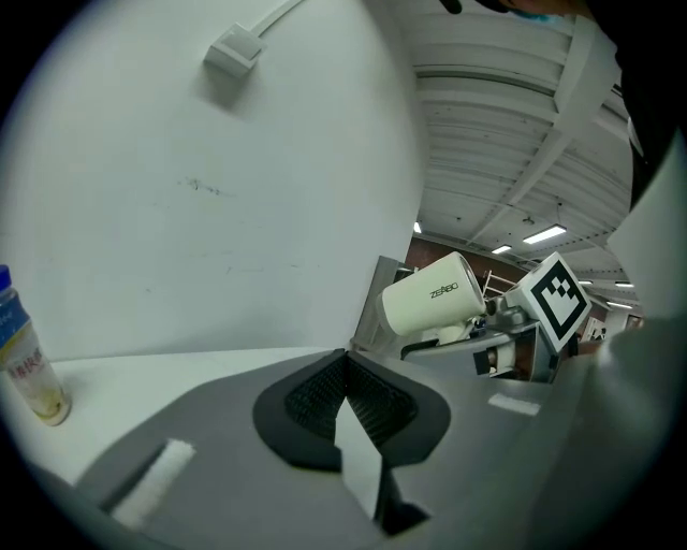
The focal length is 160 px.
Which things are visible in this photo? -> The photo shows a gripper, a bottle with a blue cap, a white wall, a white cylindrical device, a cube with a black-and-white marker, and ceiling lights.
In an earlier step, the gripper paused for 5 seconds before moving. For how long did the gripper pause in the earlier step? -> 5 seconds.
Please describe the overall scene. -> A wide-angle view looks past a grey and black gripper toward a white surface and a white wall, with a bottle standing on the left. On the right are a white cylindrical device and a marker cube. Behind them is a large indoor space with a white ceiling and bright lights.
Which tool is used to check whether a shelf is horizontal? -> A spirit level.
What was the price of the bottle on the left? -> The photo cannot show that.
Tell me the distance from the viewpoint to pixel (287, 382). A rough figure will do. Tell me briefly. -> Pixel (287, 382) appears at a camera distance of 7 cm.
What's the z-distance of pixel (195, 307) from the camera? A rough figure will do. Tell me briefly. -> The camera sees pixel (195, 307) at a depth of 26 cm.
